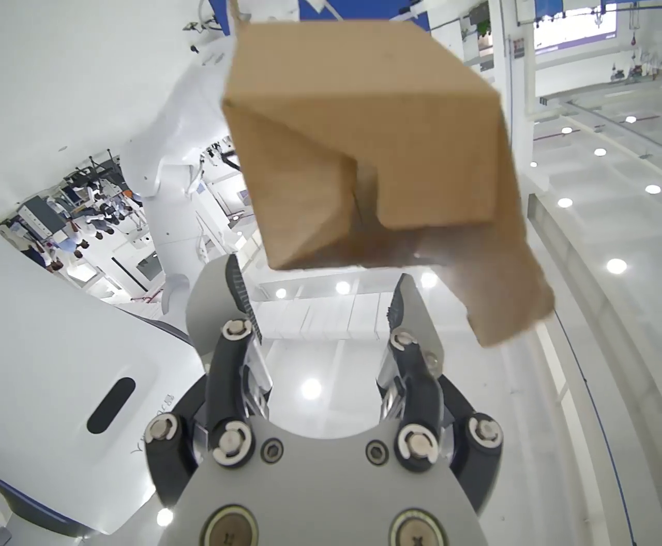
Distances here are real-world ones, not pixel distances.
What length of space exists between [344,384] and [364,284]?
8.812ft

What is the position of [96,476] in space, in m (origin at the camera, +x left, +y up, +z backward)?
(0.257, -0.224, -0.253)

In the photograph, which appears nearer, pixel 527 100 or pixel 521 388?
pixel 521 388

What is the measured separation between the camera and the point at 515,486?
11.732ft

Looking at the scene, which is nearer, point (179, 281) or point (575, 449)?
point (179, 281)

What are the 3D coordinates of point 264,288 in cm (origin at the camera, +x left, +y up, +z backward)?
(186.2, -29.0, -790.1)

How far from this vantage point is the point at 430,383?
0.073m

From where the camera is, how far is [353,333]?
20.263ft

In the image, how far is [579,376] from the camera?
3.461 metres

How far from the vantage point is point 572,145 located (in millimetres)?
5399

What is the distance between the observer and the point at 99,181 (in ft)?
14.902

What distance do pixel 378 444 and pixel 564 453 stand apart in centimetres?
551.5

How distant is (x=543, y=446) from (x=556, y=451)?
20.2 cm

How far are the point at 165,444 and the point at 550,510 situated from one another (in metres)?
5.537

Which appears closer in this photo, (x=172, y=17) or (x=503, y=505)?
(x=172, y=17)

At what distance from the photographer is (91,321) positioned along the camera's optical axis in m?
0.319

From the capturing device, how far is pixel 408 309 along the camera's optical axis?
10.2 centimetres

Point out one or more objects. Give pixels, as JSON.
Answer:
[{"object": "carton", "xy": [362, 102]}]
